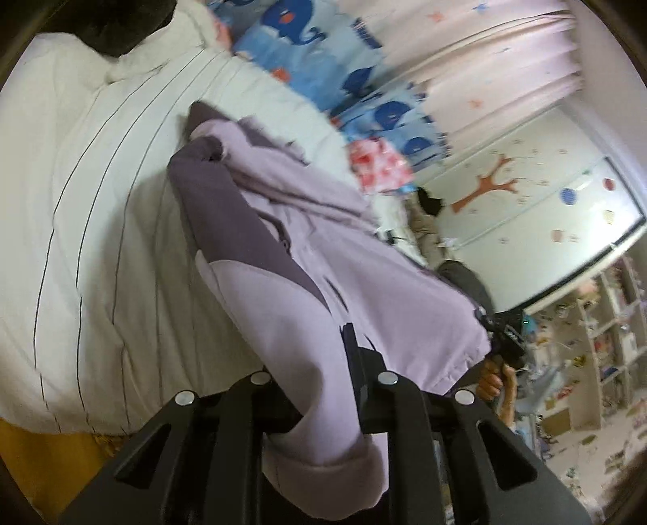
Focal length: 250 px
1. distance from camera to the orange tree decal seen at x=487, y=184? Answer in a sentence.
The camera is separated from the orange tree decal seen at x=487, y=184 by 1517 millimeters.
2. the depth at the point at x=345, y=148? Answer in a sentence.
The camera sees the point at x=345, y=148 at a depth of 1050 millimeters.
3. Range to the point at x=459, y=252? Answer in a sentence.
The point at x=459, y=252 appears at a camera distance of 1635 millimeters.
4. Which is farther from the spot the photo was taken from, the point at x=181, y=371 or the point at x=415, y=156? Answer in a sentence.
Between the point at x=415, y=156 and the point at x=181, y=371, the one that lies farther from the camera is the point at x=415, y=156.
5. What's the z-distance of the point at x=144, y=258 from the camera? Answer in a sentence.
From the viewpoint of this photo, the point at x=144, y=258 is 250 millimeters away.
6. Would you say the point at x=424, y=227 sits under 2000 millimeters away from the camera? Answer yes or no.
yes
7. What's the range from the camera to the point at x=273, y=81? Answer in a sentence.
Measured from the camera, the point at x=273, y=81 is 811 millimeters away.
